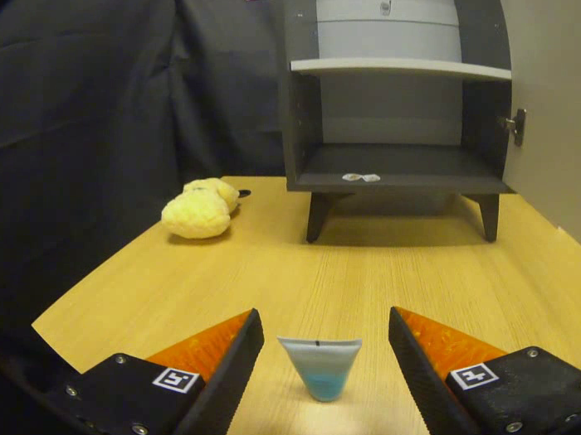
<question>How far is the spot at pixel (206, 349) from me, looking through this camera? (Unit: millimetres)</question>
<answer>About 104 millimetres</answer>
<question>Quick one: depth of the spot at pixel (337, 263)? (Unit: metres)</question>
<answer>About 0.403 metres</answer>
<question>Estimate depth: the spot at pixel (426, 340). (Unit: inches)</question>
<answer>About 3.8 inches</answer>
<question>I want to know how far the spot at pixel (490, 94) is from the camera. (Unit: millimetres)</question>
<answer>About 326 millimetres</answer>
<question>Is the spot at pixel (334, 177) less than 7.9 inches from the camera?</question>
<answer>No</answer>
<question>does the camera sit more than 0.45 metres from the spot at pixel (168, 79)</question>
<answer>Yes</answer>
